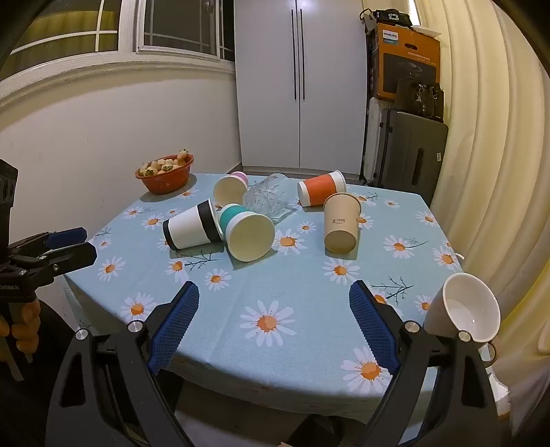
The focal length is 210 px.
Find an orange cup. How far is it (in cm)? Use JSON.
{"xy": [321, 187], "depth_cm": 41.4}
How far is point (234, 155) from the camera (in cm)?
169.9
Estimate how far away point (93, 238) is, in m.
0.379
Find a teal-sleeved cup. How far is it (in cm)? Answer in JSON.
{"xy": [246, 232], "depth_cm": 29.7}
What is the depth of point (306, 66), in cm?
119.9
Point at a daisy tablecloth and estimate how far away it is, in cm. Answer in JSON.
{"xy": [292, 292], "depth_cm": 27.1}
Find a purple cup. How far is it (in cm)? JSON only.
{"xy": [232, 189], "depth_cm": 42.9}
